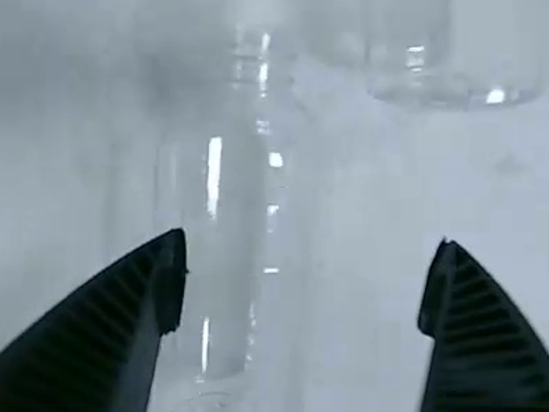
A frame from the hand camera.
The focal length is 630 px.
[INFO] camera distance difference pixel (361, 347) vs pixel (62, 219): 1.5 in
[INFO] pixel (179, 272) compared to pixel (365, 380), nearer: pixel (179, 272)
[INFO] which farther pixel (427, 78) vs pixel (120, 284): pixel (427, 78)
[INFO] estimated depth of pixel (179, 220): 6.8 in
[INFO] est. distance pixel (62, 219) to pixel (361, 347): 4.0 in
